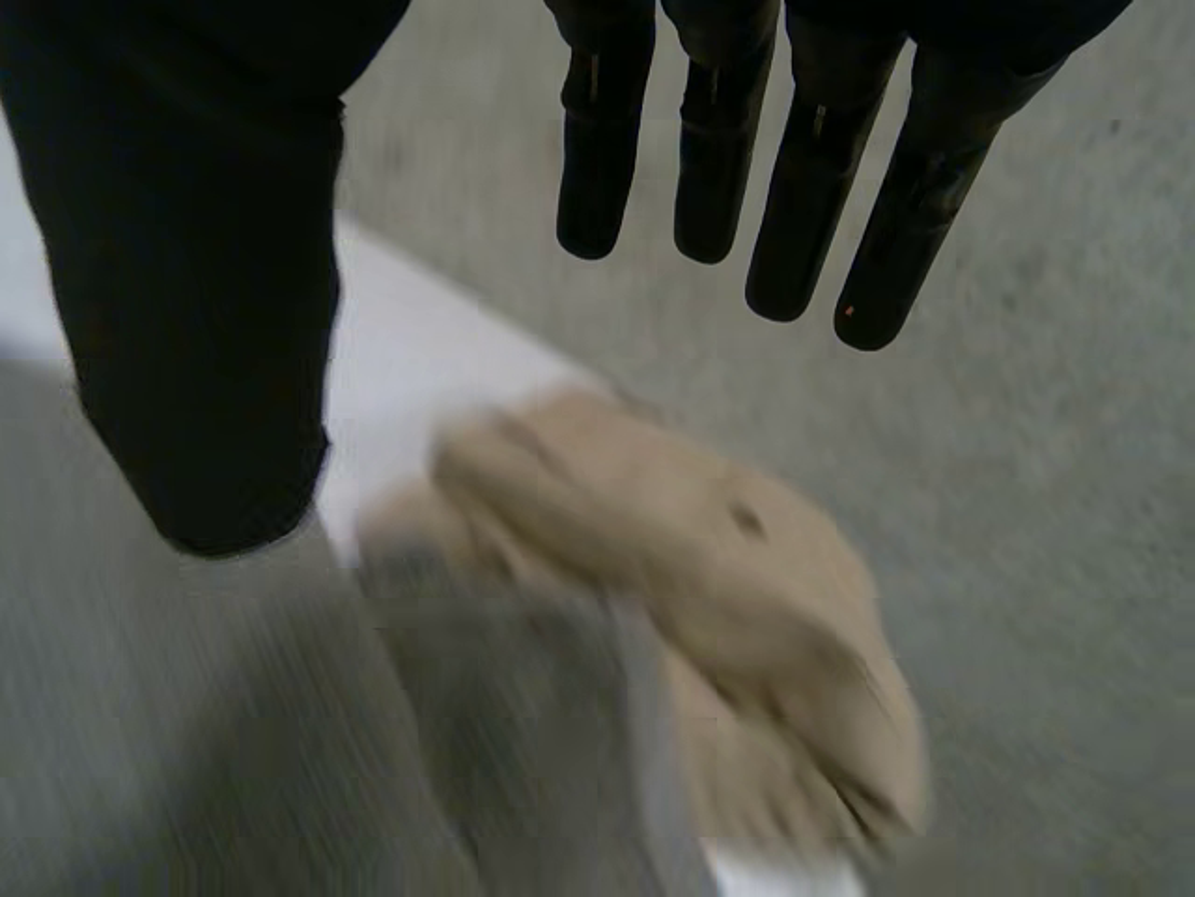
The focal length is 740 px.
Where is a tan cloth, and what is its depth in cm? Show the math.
Location: (566, 490)
Endpoints: (466, 426), (927, 811)
Apparent span = sqrt((927 - 466)^2 + (811 - 426)^2) = 601 px
Physical span: about 21.1 cm
Distance = focal length * physical span / apparent span = 740 * 21.1 / 601 = 26.0 cm
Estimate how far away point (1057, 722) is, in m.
0.711
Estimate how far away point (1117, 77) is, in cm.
53.3
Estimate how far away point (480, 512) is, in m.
0.285
